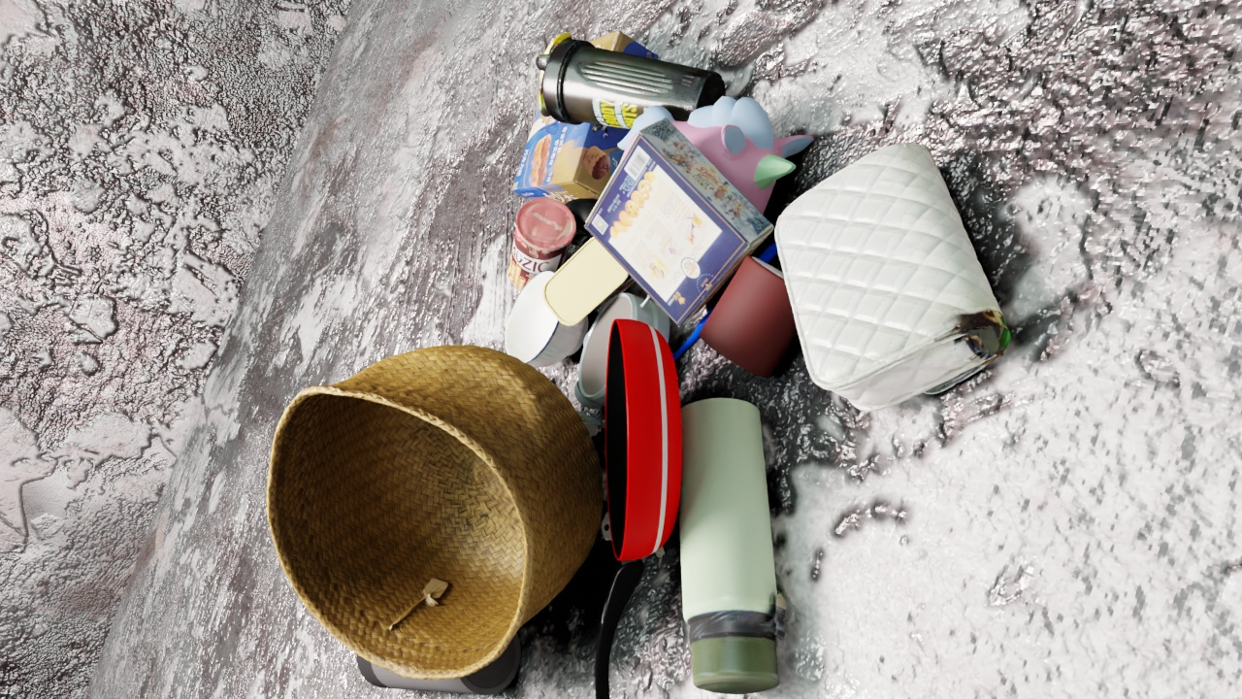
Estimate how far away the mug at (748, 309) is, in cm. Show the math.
Opposite edges: (780, 271), (726, 358)
Physical span across the line of sight ≈ 9.2 cm
Apparent span = √((780 - 726)² + (358 - 271)²) = 102 px
Focal length ≈ 890 px
Distance = focal length × physical span / apparent span = 890 × 9.2 / 102 = 80.3 cm
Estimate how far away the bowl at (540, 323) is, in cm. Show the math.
Opposite edges: (526, 284), (575, 352)
Physical span across the line of sight ≈ 10.1 cm
Apparent span = √((575 - 526)² + (352 - 284)²) = 84 px
Distance = focal length × physical span / apparent span = 890 × 10.1 / 84 = 107.0 cm
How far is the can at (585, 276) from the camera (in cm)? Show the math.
Opposite edges: (552, 310), (613, 255)
Physical span across the line of sight ≈ 9.0 cm
Apparent span = √((613 - 552)² + (310 - 255)²) = 82 px
Distance = focal length × physical span / apparent span = 890 × 9.0 / 82 = 97.7 cm
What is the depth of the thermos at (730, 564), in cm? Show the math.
Opposite edges: (721, 398), (738, 693)
Physical span across the line of sight ≈ 24.1 cm
Apparent span = √((738 - 721)² + (693 - 398)²) = 295 px
Distance = focal length × physical span / apparent span = 890 × 24.1 / 295 = 72.7 cm
